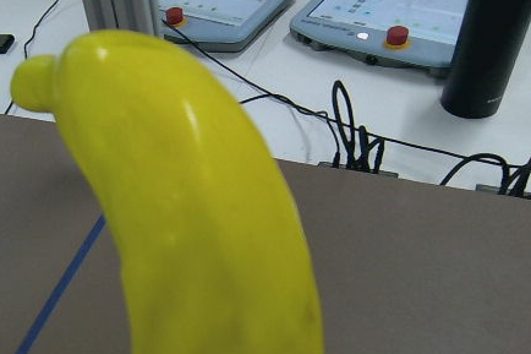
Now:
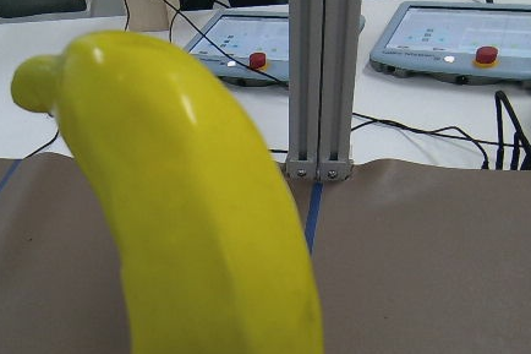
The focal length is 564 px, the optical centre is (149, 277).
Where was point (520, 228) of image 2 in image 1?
[332, 230]
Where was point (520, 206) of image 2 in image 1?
[342, 207]
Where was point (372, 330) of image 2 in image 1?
hidden
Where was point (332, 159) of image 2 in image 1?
hidden
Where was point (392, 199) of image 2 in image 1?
hidden
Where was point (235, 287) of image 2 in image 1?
moved
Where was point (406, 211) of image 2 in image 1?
hidden
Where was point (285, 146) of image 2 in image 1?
hidden
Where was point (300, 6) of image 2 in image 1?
out of view
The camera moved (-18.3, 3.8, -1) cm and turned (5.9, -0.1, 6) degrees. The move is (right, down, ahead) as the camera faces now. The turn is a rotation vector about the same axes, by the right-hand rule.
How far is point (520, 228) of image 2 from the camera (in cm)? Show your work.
Same point in image 1: (332, 230)
Lens distortion: small
With the camera's turn undone = (332, 230) rotated by (-5.9, 0.1, -6) degrees = (329, 269)
Shift in x = 329 - 520 = -191 px
Pixels from centre = 329 - 149 = 180 px
Depth = (focal length · move right - pixels from centre · move ahead) / shift = (564 · (-18.3) - 180 · (-1)) / (-191) = (-10321.2 - (-180)) / (-191) = -10141.2 / (-191) = 53.1 cm
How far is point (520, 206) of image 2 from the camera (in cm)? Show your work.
Same point in image 1: (342, 207)
Lens distortion: small
With the camera's turn undone = (342, 207) rotated by (-5.9, 0.1, -6) degrees = (336, 246)
Shift in x = 336 - 520 = -184 px
Pixels from centre = 336 - 149 = 187 px
Depth = (focal length · move right - pixels from centre · move ahead) / shift = (564 · (-18.3) - 187 · (-1)) / (-184) = (-10321.2 - (-187)) / (-184) = -10134.2 / (-184) = 55.1 cm
